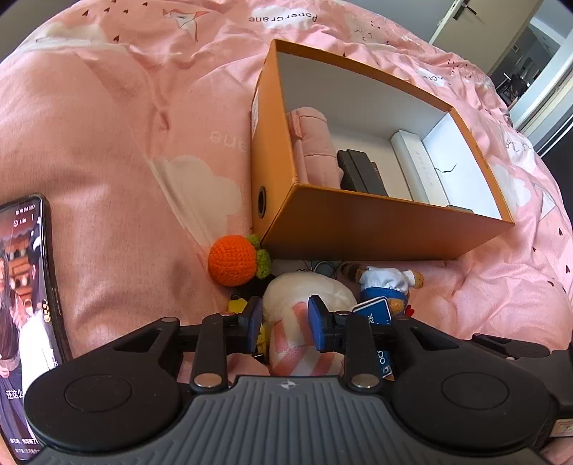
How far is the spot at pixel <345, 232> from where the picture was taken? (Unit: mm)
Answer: Roughly 215 millimetres
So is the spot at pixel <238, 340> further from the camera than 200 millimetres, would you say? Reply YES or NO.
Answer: NO
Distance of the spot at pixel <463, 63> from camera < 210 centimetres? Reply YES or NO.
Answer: YES
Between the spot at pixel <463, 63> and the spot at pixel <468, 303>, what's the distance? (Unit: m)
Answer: Roughly 1.282 metres
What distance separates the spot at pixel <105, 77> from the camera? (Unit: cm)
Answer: Roughly 18.7 centimetres
